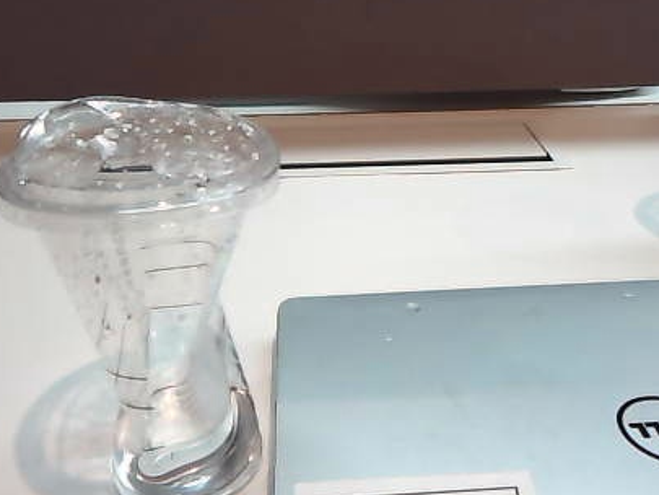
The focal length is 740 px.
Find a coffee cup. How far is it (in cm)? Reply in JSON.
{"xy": [145, 302], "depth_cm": 24.2}
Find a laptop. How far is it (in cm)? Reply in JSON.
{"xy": [586, 419], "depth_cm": 31.6}
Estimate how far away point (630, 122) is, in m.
0.704
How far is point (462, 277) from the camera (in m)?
0.457
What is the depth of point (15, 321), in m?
0.419
